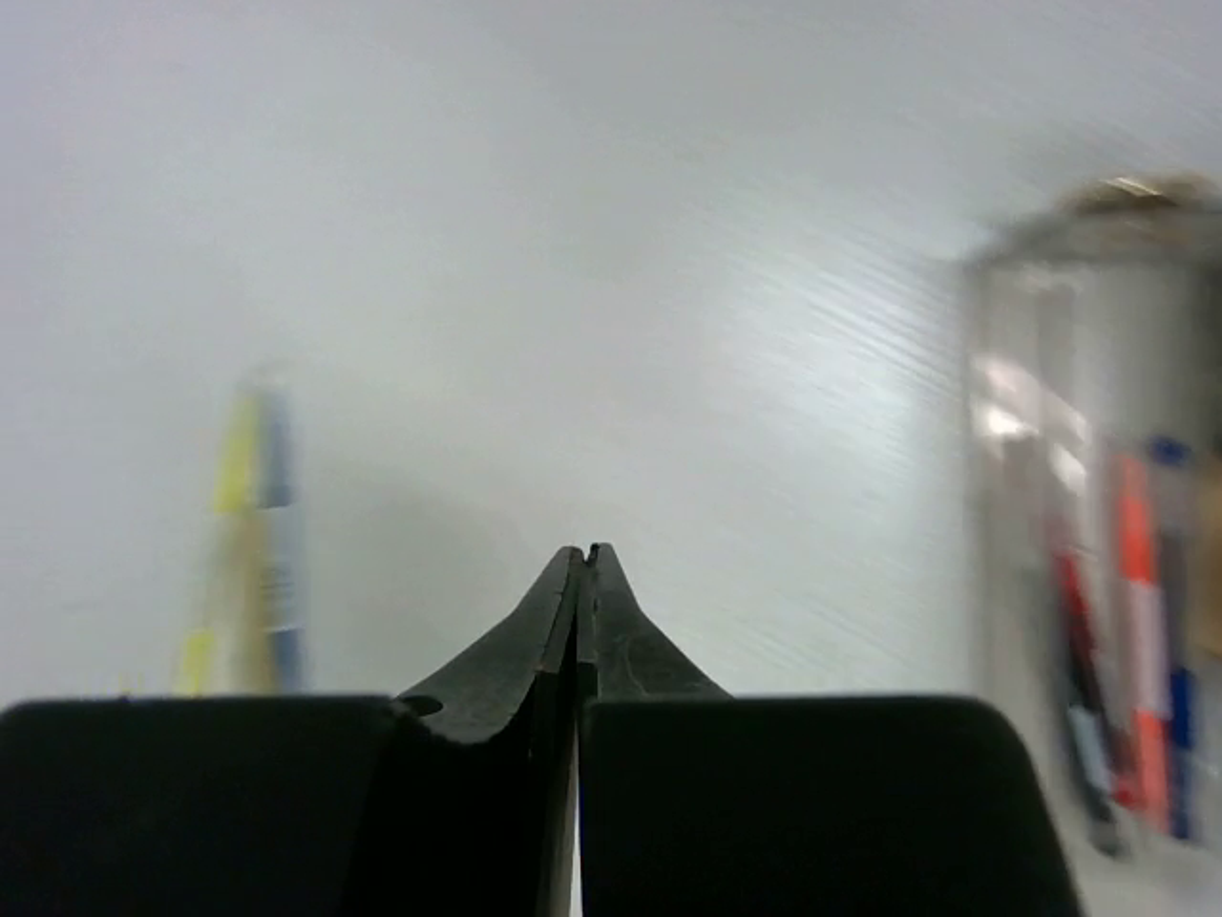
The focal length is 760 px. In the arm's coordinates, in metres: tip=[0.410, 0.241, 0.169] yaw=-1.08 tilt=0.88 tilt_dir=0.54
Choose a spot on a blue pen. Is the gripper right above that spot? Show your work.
Blue pen: pixel (1169, 453)
Where the gripper would land: (622, 517)
Offset right in the picture: about 0.193 m
Offset up in the picture: about 0.022 m
Picture right, in the arm's axes = (cos(yaw), sin(yaw)) = (cos(-1.08), sin(-1.08)) = (0.471, -0.882)
Picture up, in the arm's axes = (-sin(yaw), cos(yaw)) = (0.882, 0.471)
Move = offset right * picture right + offset up * picture up = 0.193 * (0.471, -0.882) + 0.022 * (0.882, 0.471) = (0.110, -0.160) m
Goal = tip + move = (0.410, 0.241) + (0.110, -0.160) = (0.520, 0.081) m
Length of the move = sqrt(0.110^2 + (-0.160)^2) = 0.194 m
Lined up (within 0.02 m)? 0.194 >= 0.02, so no
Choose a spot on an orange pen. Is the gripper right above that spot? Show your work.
Orange pen: pixel (1148, 654)
Where the gripper would land: (622, 517)
Offset right in the picture: about 0.187 m
Offset up in the picture: about -0.049 m
Picture right, in the arm's axes = (cos(yaw), sin(yaw)) = (cos(-1.08), sin(-1.08)) = (0.471, -0.882)
Picture up, in the arm's axes = (-sin(yaw), cos(yaw)) = (0.882, 0.471)
Move = offset right * picture right + offset up * picture up = 0.187 * (0.471, -0.882) + (-0.049) * (0.882, 0.471) = (0.045, -0.188) m
Goal = tip + move = (0.410, 0.241) + (0.045, -0.188) = (0.455, 0.053) m
Length of the move = sqrt(0.045^2 + (-0.188)^2) = 0.193 m
Lined up (within 0.02 m)? 0.193 >= 0.02, so no
